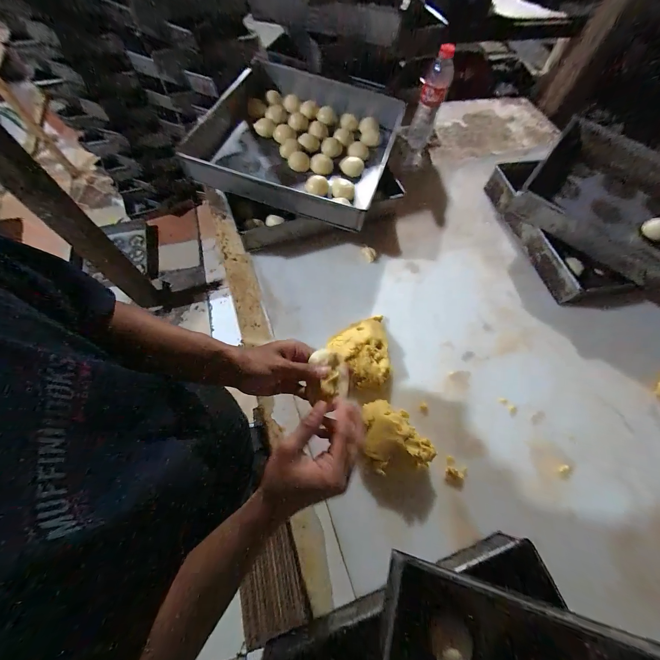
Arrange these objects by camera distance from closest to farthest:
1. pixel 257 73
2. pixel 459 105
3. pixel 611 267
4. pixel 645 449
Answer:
pixel 645 449 < pixel 611 267 < pixel 257 73 < pixel 459 105

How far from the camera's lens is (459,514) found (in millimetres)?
482

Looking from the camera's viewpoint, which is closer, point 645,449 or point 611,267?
point 645,449

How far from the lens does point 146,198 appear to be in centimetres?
177.1

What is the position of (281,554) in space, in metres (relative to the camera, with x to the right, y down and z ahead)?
(-0.078, 0.359, 0.444)

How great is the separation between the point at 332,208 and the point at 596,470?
70.0 cm

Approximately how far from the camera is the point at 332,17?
687 mm

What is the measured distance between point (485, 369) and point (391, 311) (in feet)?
0.755

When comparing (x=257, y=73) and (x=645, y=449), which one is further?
(x=257, y=73)

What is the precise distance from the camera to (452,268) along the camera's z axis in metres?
0.683

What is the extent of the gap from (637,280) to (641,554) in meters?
0.536

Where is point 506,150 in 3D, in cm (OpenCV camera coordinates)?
(59.0, -59.9, 92.7)

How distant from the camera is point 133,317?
0.376 m

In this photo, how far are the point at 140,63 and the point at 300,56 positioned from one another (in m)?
0.897

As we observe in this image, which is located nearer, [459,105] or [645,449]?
[645,449]

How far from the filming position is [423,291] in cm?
64.8

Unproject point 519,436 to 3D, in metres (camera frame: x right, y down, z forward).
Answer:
(0.368, 0.206, 0.537)

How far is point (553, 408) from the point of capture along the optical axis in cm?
55.5

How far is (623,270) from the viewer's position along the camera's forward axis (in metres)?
0.601

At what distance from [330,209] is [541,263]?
0.533 m

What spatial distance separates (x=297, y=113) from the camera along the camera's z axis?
0.750 metres

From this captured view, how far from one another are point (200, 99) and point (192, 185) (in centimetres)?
53.6

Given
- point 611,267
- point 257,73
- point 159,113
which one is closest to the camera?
point 611,267
